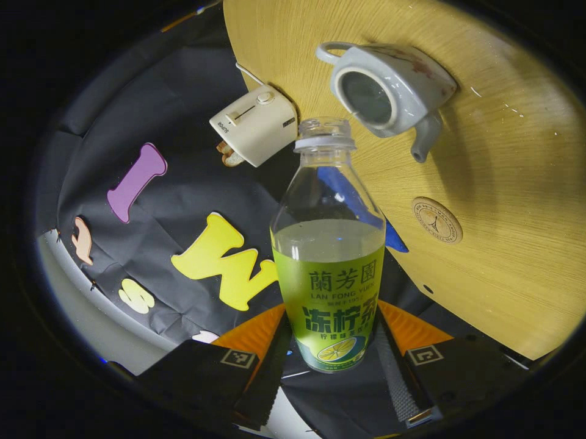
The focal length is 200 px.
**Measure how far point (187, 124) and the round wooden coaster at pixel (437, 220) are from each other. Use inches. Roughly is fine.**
I'd say 30 in.

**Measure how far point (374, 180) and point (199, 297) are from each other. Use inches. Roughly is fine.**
I'd say 31 in.

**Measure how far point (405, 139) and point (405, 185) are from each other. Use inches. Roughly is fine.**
I'd say 4 in.

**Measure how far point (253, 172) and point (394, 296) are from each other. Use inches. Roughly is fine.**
I'd say 30 in.

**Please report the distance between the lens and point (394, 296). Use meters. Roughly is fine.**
About 0.69 m.

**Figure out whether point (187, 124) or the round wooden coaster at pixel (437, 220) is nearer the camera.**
Should be the round wooden coaster at pixel (437, 220).

